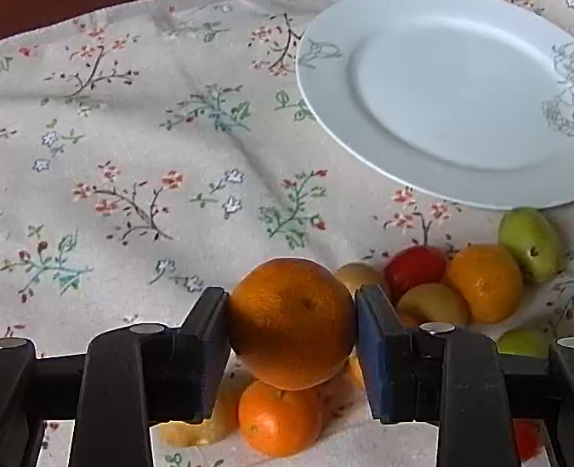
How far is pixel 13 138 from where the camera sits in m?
0.322

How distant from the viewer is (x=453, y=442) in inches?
2.90

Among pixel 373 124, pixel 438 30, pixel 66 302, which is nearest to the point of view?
pixel 66 302

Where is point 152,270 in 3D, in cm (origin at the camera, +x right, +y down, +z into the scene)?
(-5.8, 1.7, 27.2)

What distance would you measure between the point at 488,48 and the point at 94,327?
0.299 metres

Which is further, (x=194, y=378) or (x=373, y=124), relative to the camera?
(x=373, y=124)

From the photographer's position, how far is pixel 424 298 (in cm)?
24.8

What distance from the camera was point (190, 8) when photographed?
1.302 feet

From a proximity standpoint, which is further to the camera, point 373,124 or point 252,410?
point 373,124

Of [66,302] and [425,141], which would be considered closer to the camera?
[66,302]

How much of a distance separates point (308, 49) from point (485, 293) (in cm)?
18.6

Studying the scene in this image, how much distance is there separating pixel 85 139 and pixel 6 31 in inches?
4.22

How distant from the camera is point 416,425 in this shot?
0.232 meters

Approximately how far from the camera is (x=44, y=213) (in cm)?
29.0

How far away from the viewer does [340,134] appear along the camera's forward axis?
12.49 inches

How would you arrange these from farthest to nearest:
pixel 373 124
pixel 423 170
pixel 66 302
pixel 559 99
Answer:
pixel 559 99
pixel 373 124
pixel 423 170
pixel 66 302

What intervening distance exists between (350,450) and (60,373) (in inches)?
5.93

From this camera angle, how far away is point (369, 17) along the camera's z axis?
0.393 metres

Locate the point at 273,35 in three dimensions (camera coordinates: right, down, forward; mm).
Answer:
(-9, -122, 380)

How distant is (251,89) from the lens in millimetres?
354

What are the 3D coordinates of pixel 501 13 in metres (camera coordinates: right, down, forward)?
(0.150, -0.150, 0.404)

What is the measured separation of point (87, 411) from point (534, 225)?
0.777 ft

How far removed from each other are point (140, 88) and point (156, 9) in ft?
0.238
